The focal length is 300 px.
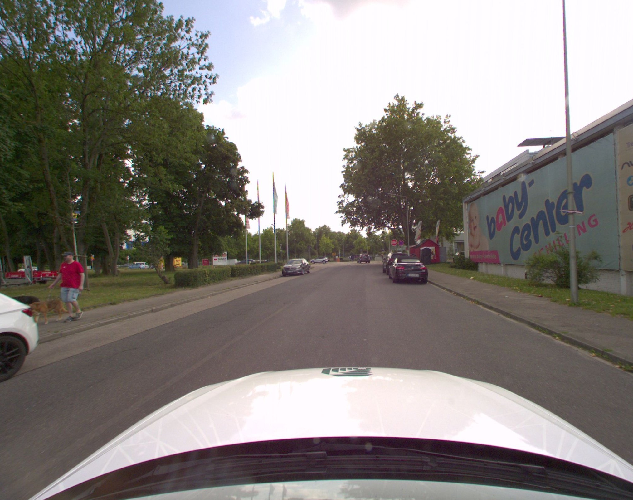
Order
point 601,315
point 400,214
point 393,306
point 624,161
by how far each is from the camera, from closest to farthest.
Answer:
point 601,315 → point 393,306 → point 624,161 → point 400,214

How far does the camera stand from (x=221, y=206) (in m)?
34.9

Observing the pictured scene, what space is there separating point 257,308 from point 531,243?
728 inches

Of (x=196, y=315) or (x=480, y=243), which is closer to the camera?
(x=196, y=315)

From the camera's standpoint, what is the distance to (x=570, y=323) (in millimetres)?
5703

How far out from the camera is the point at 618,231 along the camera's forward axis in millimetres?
12021

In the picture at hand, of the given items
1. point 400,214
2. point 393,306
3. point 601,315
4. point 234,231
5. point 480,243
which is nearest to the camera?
point 601,315

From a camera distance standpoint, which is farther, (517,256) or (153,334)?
(517,256)

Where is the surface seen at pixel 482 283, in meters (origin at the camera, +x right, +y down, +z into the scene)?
(7.68, 1.50, 13.31)

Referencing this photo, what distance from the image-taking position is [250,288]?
55.9 feet

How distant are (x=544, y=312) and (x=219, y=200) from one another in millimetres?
32837

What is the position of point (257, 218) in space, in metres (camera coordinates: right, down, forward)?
(-6.94, -3.76, 37.40)

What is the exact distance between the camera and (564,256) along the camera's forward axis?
10.9 m

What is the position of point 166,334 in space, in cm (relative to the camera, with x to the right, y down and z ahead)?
(-318, 179, 677)

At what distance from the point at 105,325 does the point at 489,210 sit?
2696 cm

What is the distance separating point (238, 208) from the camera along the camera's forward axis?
1193 inches

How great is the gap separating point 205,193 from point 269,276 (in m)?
14.6

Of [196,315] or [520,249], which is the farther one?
[520,249]

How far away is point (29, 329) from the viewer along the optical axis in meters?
4.96

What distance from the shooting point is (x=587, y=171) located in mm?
13610

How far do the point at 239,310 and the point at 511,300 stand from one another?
8177 millimetres

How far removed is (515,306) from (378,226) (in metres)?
40.6

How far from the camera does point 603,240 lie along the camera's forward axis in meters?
12.8
